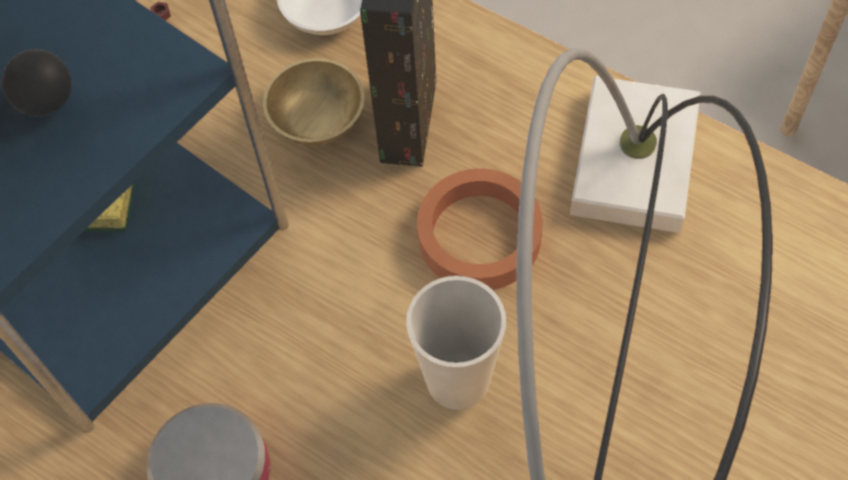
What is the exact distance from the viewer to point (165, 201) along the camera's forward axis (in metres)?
0.97

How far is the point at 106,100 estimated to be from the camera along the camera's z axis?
0.77m

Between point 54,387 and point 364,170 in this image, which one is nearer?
point 54,387

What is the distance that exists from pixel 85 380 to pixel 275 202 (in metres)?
0.20

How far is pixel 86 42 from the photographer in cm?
79.8

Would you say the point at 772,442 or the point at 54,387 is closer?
the point at 54,387

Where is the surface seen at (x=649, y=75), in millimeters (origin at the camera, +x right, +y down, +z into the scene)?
(415, -302, 2167)

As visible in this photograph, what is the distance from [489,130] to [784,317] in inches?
11.28

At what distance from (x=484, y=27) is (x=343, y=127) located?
0.541ft

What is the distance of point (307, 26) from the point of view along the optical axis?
1.03 metres

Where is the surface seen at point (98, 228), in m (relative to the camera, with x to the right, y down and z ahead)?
(-0.263, -0.009, 0.951)

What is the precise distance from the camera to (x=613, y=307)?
922 millimetres

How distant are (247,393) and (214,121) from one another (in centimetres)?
25.5

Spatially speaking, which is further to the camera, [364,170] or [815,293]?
[364,170]

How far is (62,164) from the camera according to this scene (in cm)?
75.1

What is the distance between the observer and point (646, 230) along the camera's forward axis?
621 millimetres

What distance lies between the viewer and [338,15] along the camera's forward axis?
1067mm
